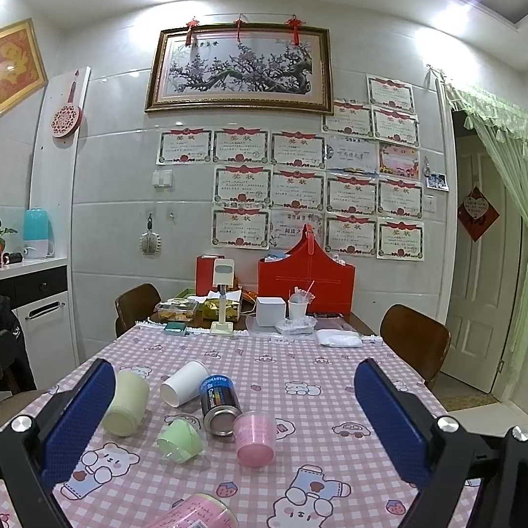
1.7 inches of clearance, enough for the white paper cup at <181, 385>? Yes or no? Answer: No
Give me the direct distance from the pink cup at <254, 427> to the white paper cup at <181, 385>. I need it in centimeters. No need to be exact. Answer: 18 centimeters
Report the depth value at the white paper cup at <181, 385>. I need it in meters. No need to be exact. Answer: 0.52 meters
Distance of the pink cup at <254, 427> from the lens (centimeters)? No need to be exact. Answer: 39 centimeters
